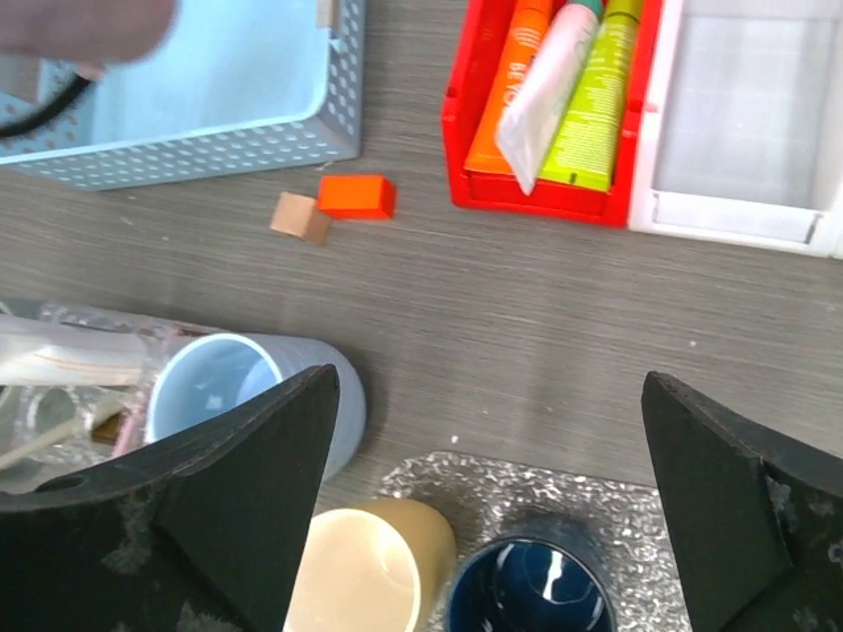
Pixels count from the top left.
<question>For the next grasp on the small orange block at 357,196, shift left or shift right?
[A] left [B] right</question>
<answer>[A]</answer>
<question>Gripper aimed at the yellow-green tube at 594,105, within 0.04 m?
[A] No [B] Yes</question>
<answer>[A]</answer>
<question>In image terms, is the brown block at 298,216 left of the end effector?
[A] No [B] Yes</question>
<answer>[B]</answer>
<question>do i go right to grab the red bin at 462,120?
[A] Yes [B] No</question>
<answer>[B]</answer>
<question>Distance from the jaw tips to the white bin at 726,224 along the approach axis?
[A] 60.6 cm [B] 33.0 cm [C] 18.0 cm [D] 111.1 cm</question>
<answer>[C]</answer>
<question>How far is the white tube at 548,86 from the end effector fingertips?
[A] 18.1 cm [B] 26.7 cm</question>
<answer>[B]</answer>
